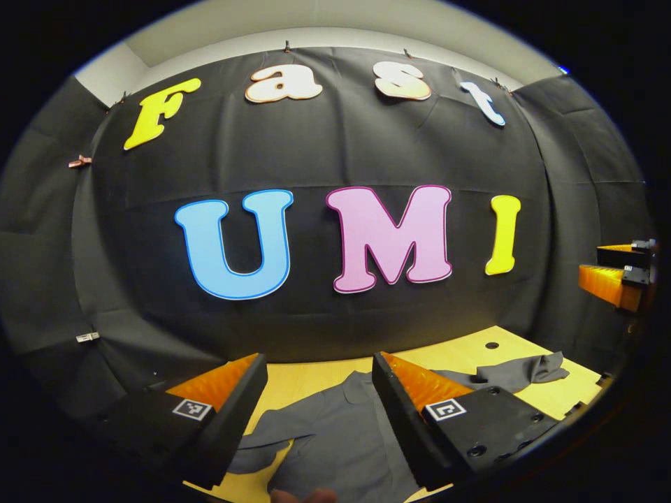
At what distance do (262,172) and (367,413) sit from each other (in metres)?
0.748

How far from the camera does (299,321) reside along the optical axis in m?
0.618

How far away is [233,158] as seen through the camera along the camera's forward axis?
51.2cm

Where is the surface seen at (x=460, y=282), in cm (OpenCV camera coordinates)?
(39.6, 10.7, 62.0)

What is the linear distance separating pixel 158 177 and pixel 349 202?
56.8cm

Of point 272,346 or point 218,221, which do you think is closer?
point 218,221

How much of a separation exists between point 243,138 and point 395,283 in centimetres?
63.0

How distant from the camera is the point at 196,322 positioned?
0.580 meters

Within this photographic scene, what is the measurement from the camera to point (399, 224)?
0.577m

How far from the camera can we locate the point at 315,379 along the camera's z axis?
579mm

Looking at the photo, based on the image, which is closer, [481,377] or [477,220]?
[481,377]

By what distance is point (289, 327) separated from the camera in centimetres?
62.4

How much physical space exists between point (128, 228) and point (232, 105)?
1.781 feet

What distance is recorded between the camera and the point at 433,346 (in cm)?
68.9

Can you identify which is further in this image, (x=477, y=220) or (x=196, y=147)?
(x=477, y=220)

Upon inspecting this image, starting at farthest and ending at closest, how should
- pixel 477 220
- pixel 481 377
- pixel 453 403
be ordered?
pixel 477 220 → pixel 481 377 → pixel 453 403

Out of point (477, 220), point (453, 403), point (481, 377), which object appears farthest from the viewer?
point (477, 220)

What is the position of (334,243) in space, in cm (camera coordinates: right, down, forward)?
(-0.2, -2.4, 57.8)

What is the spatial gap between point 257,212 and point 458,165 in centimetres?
61.3

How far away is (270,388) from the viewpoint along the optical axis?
1.741ft

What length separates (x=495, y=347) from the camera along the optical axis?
573mm

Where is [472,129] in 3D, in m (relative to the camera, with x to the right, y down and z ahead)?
(0.487, -0.480, 0.559)

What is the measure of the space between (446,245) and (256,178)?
568mm
